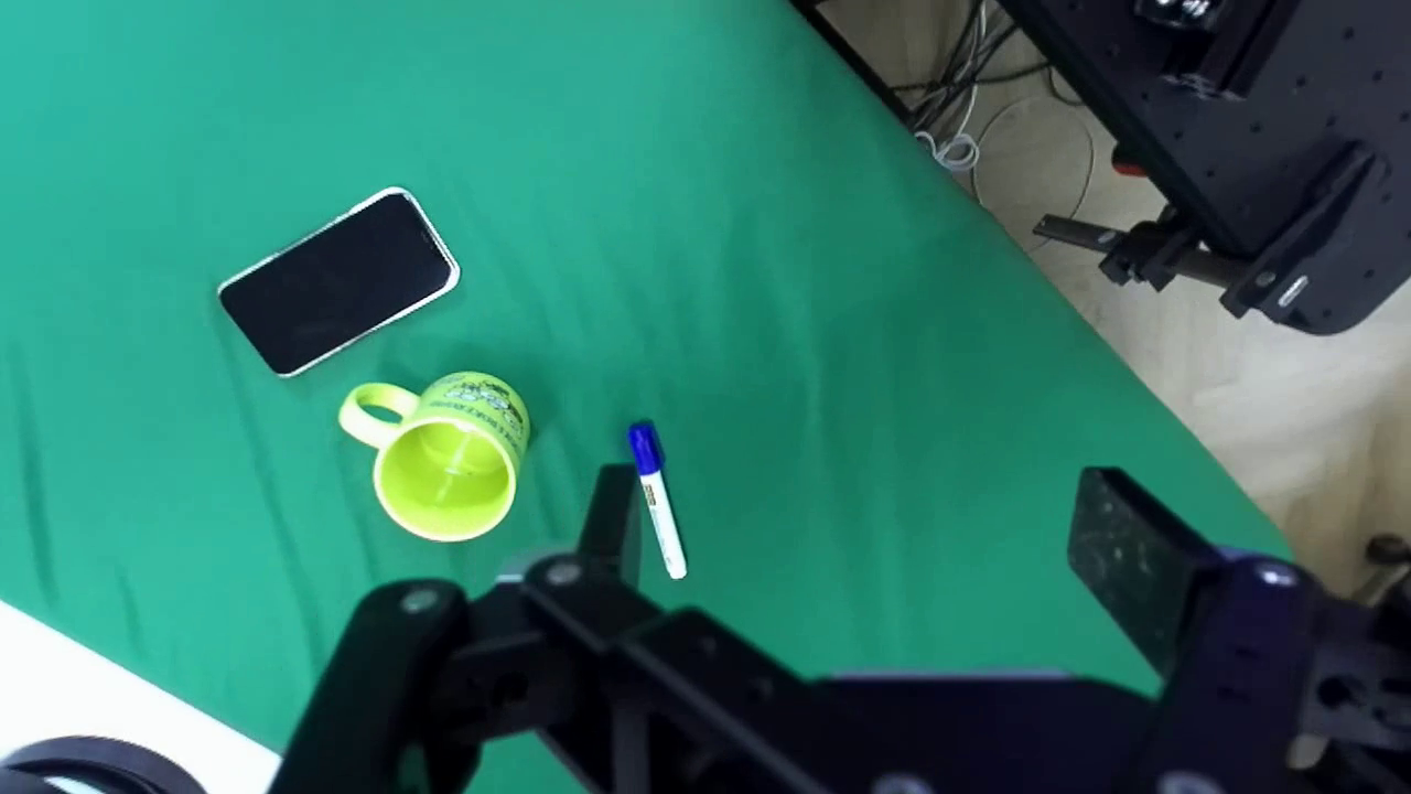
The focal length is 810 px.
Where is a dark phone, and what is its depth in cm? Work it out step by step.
Location: (369, 266)
Edges: (247, 338), (433, 229)
Size in pixels = sqrt((433 - 247)**2 + (338 - 229)**2) = 216 px
Actual size ~ 15.1 cm
Depth = focal length * actual size / size in pixels = 810 * 15.1 / 216 = 56.6 cm
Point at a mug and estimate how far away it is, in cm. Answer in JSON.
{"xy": [463, 455], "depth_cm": 59.7}
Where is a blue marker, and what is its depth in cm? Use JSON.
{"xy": [644, 442], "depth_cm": 59.7}
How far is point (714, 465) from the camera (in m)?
0.622
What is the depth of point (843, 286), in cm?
58.3
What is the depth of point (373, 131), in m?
0.521
